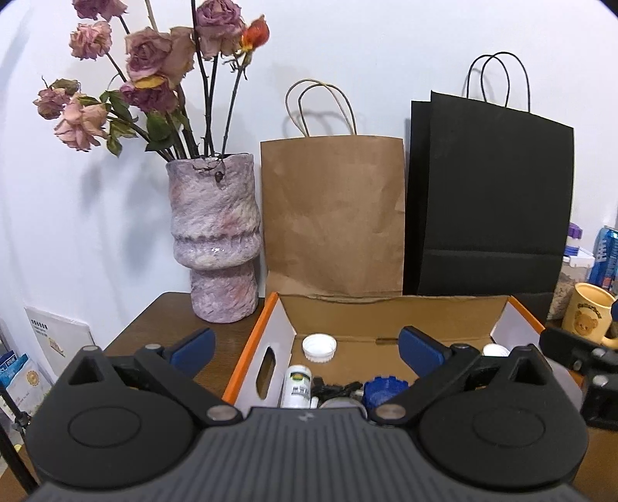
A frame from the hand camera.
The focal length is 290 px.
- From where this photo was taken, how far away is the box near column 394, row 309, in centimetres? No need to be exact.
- 36 cm
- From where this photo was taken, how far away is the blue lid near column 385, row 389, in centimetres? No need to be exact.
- 26 cm
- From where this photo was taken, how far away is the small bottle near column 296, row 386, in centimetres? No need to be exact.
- 26 cm
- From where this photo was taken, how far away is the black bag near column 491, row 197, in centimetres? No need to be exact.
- 32 cm
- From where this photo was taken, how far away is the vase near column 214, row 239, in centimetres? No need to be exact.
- 36 cm
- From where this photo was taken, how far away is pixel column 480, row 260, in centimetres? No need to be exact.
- 34 cm
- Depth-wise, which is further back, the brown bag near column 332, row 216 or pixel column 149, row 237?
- Pixel column 149, row 237
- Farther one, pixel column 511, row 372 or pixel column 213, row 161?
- Pixel column 213, row 161
